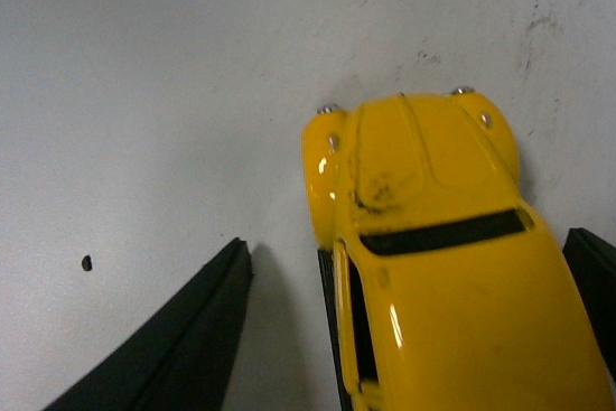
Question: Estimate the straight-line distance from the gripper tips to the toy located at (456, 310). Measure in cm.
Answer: approximately 3.0 cm

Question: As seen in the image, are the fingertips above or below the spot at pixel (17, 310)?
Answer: above

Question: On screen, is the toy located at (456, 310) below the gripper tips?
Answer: yes

